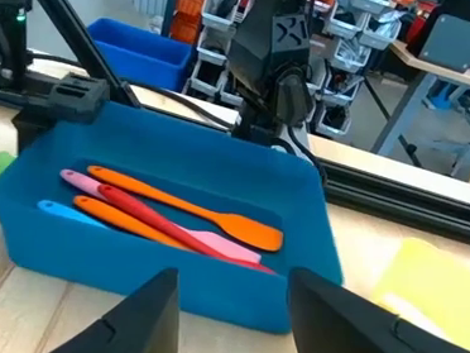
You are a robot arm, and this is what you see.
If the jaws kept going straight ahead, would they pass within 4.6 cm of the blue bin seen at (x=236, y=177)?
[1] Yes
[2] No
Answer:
2
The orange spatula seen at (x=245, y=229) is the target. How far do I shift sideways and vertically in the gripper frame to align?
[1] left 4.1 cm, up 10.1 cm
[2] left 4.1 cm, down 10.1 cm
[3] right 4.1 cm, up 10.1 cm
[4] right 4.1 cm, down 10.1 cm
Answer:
4
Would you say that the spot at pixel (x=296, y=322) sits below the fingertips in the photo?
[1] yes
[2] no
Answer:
1
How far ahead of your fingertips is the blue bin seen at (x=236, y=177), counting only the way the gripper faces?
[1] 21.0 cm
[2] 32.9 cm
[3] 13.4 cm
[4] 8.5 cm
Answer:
2
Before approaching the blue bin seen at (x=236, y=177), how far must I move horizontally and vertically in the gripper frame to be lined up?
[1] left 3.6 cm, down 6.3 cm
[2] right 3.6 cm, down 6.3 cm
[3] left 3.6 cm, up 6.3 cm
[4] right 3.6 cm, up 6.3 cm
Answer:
2
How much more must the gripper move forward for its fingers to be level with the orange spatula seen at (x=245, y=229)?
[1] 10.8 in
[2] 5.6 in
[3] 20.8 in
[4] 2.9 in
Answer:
1
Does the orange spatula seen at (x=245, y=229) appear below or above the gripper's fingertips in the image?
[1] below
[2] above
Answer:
2
